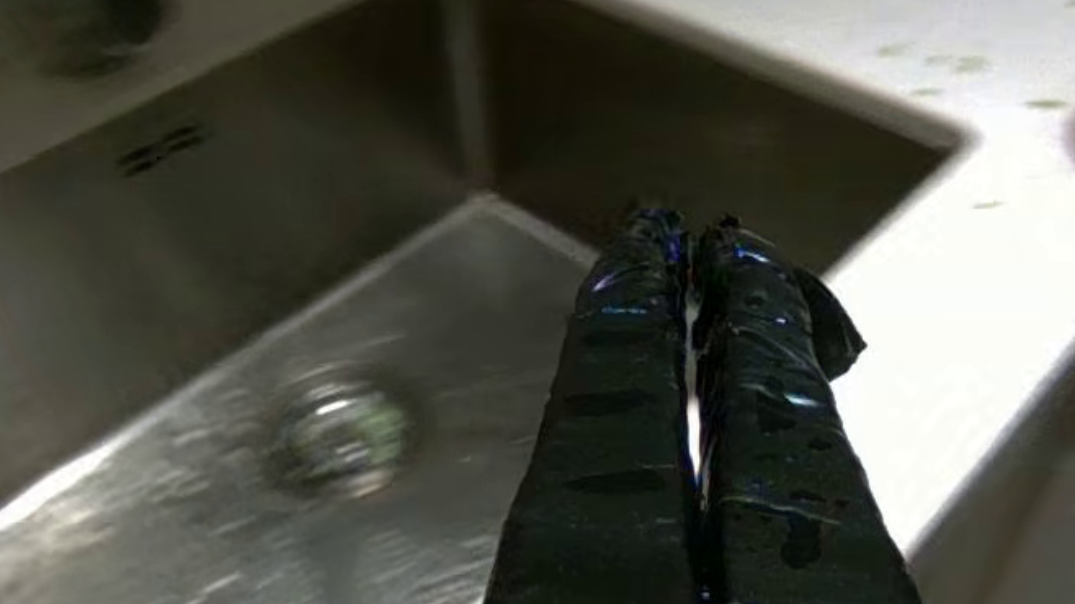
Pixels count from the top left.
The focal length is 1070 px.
[request] Suppose the left side of the image were blacked out. Would the drain be hidden?
[reply] Yes
[request] Relative to the drain, is the camera's pointing error a leftward one?
[reply] No
